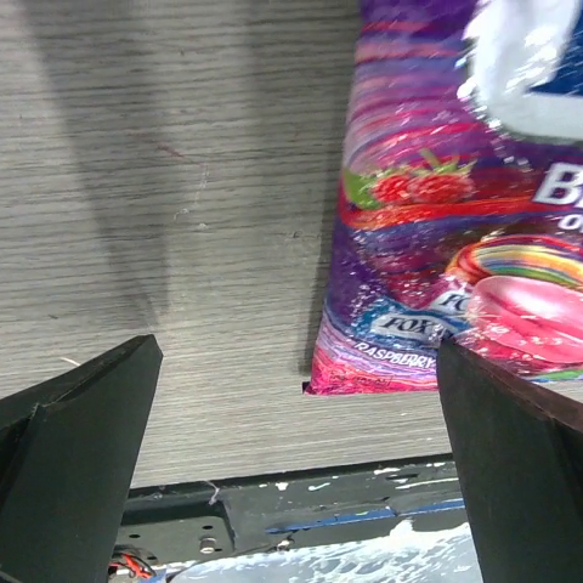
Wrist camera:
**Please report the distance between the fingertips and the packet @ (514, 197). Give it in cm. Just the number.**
7.6

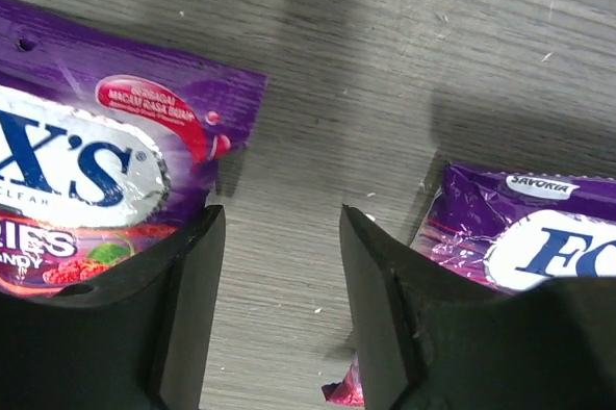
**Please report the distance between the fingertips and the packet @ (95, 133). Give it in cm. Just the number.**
6.9

